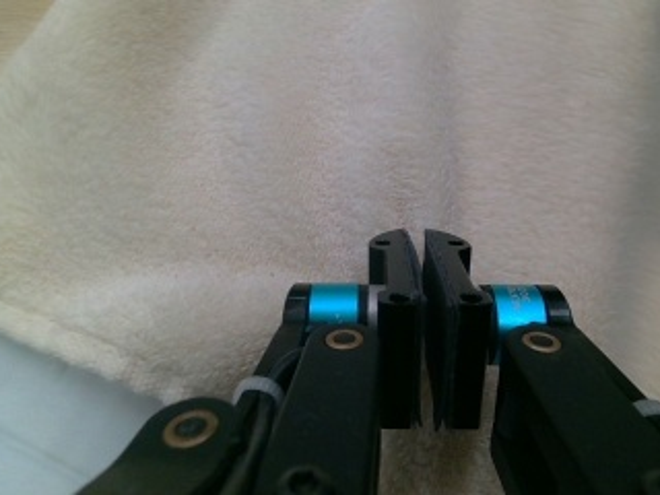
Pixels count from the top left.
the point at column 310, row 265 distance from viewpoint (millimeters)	136
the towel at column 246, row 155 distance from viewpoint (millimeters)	158
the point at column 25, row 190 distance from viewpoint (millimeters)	157
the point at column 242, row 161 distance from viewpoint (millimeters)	156
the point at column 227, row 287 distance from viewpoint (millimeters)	126
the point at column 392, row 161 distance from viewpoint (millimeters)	154
